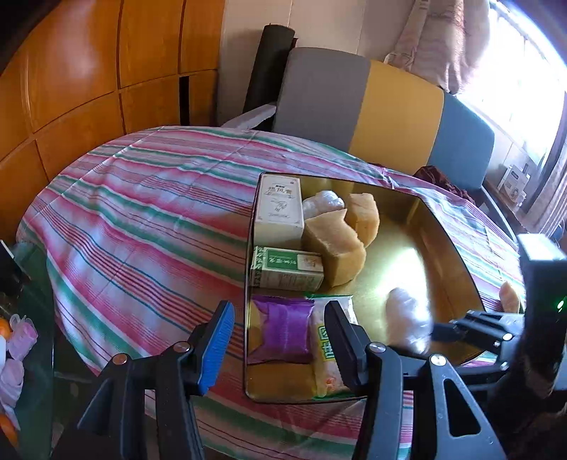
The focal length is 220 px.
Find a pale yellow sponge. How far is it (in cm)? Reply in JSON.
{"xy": [327, 235], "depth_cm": 22.6}
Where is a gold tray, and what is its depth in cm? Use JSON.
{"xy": [412, 254], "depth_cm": 29.0}
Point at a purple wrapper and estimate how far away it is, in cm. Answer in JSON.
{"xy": [286, 325], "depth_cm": 16.5}
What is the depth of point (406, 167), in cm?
84.2
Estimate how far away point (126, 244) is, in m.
0.246
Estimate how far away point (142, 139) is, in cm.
49.1
